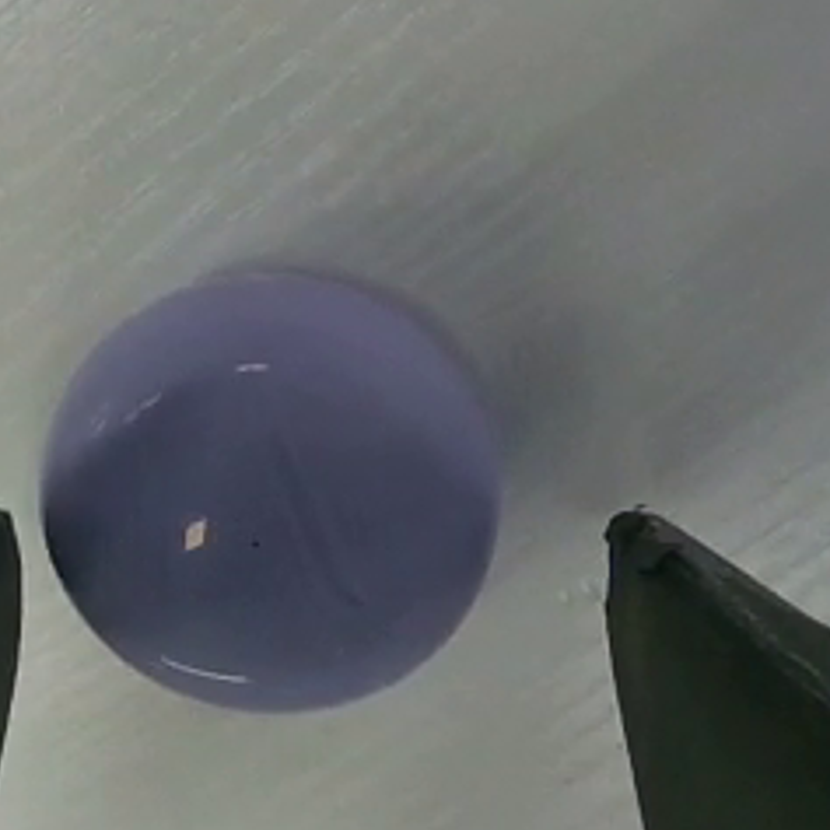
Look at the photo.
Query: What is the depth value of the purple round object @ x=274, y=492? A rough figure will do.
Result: About 0.13 m
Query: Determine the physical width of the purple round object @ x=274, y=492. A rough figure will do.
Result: About 0.05 m
